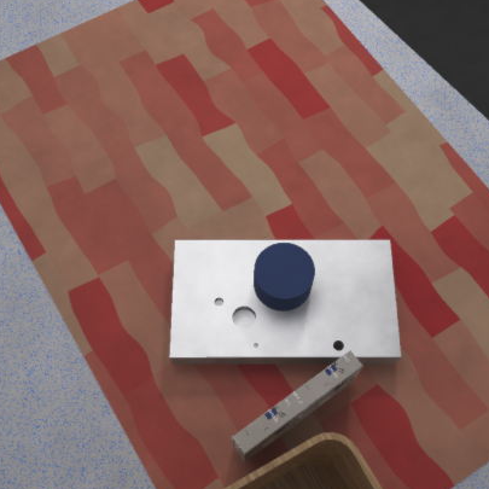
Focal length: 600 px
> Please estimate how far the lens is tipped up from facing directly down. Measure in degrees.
26
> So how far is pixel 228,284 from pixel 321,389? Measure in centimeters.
13.9
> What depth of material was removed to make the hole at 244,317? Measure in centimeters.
1.0
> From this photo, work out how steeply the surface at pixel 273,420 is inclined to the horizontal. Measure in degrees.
1
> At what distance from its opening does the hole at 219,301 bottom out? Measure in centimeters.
0.7
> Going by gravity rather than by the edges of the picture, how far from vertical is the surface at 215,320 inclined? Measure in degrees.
90
